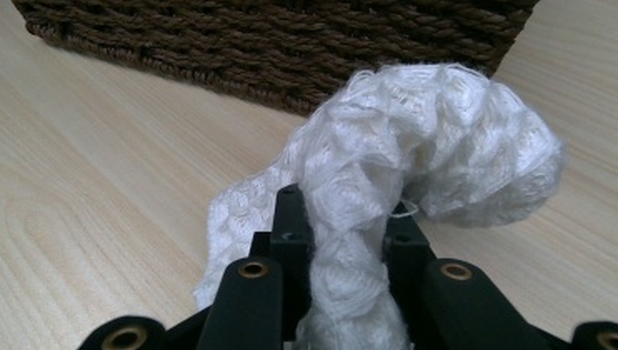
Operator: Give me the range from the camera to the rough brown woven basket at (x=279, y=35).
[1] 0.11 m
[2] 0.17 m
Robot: 2
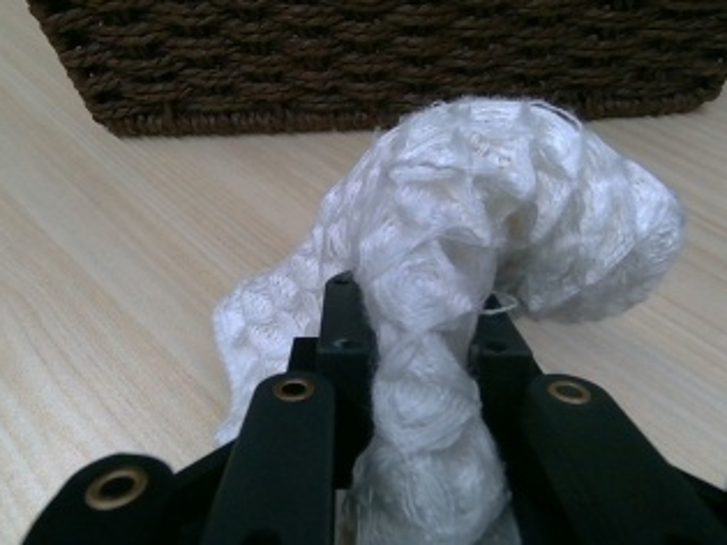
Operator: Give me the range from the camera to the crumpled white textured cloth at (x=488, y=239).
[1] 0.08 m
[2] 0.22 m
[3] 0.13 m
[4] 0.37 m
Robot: 1
